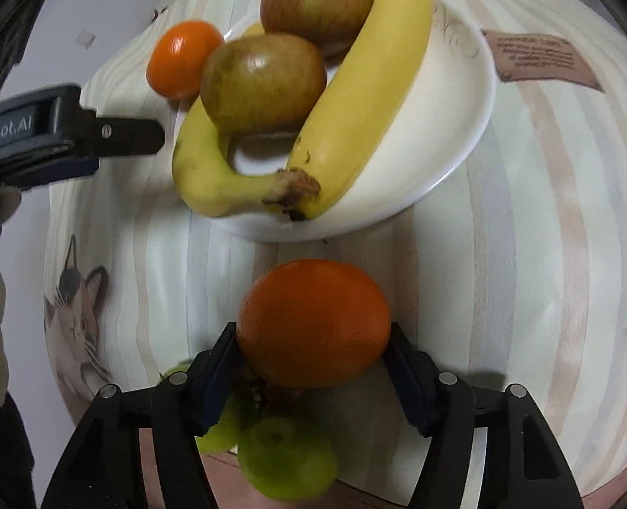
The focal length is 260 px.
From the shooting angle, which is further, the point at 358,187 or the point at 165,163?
the point at 165,163

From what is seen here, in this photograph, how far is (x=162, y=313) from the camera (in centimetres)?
14.2

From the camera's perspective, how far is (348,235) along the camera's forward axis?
0.372 feet

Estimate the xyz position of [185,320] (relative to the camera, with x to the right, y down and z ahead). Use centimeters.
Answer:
(-7.8, 4.0, 14.1)

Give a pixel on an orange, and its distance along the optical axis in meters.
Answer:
(313, 328), 0.082 meters

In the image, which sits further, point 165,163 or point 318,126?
point 165,163

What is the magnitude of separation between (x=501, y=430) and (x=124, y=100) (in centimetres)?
32.8

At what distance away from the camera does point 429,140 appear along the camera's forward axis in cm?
9.2

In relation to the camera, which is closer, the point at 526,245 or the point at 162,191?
the point at 526,245

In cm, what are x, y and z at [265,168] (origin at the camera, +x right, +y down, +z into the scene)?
(-2.3, -4.2, 12.1)

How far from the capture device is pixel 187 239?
0.483ft

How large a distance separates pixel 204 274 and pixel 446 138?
14.5cm

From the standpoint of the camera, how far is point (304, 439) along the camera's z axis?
0.091 m

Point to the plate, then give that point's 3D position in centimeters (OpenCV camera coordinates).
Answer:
(452, 143), at (5.7, -4.5, 8.7)

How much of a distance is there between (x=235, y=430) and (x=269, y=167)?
13.2 cm

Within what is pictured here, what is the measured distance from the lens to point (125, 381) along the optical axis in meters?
0.140

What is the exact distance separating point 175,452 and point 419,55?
164 millimetres

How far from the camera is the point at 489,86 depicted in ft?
0.250

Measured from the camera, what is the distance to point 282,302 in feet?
0.278
